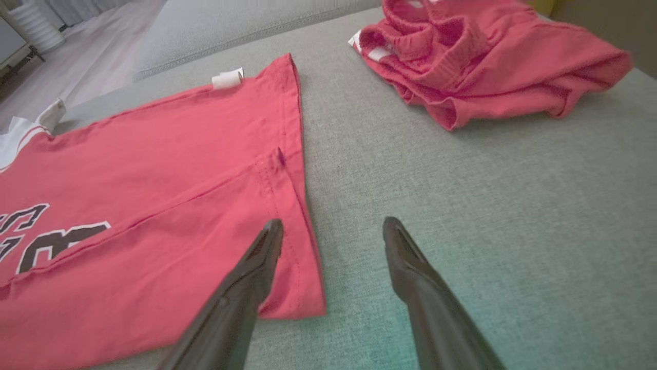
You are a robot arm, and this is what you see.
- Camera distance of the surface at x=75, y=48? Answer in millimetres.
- approximately 2026 millimetres
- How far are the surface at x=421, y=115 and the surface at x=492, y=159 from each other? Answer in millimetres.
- approximately 58 millimetres
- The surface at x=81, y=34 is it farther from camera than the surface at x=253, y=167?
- yes
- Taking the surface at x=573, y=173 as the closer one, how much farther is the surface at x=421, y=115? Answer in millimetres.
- approximately 41 millimetres
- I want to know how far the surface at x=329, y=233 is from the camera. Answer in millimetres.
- approximately 148 millimetres
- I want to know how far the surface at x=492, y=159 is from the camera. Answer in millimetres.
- approximately 158 millimetres
